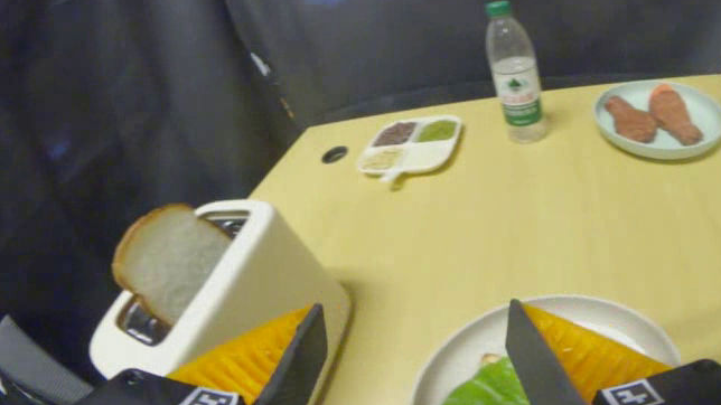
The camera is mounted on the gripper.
Operator: Estimate the distance from the camera to the toaster at column 255, row 280.
Robot: approx. 25.1 cm
Operator: Checking: how far is the spot at pixel column 146, row 0 from the toaster at column 255, row 280?
Robot: approx. 83.1 cm
Operator: distance from camera to the spot at pixel column 373, row 340?
Robot: approx. 33.3 cm
Operator: From where this photo was taken, how far away is the spot at pixel column 544, row 304?
Robot: approx. 26.8 cm
